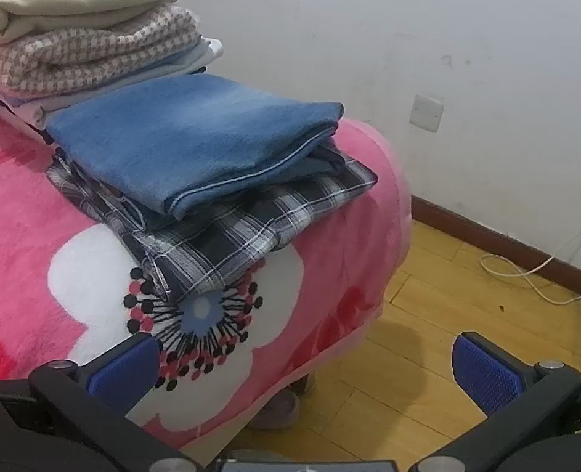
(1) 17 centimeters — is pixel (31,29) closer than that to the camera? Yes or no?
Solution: no
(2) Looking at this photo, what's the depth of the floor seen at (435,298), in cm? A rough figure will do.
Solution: 109 centimeters
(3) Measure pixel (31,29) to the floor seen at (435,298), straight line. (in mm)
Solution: 1016 millimeters
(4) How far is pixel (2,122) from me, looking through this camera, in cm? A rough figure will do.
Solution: 52 centimeters
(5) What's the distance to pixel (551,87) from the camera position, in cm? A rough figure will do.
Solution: 97 centimeters
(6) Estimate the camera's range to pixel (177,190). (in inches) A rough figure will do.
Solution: 12 inches
